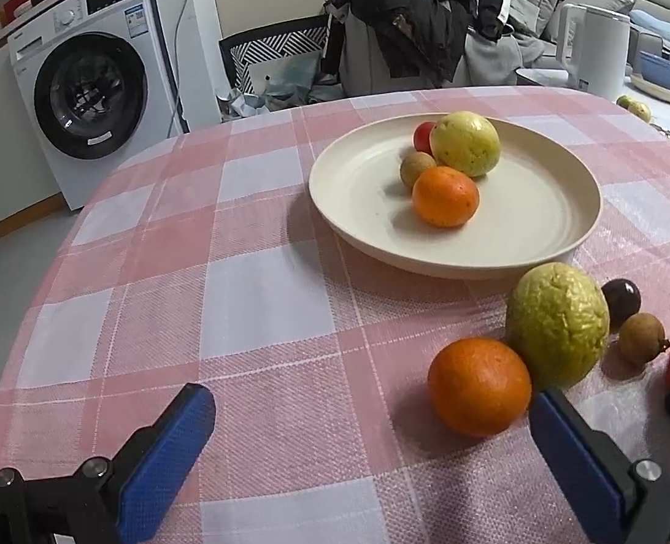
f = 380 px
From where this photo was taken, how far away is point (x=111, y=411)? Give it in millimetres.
Estimated at 162 millimetres.
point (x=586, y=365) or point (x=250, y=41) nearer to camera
That's point (x=586, y=365).
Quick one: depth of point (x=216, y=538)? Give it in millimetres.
116 millimetres or so.
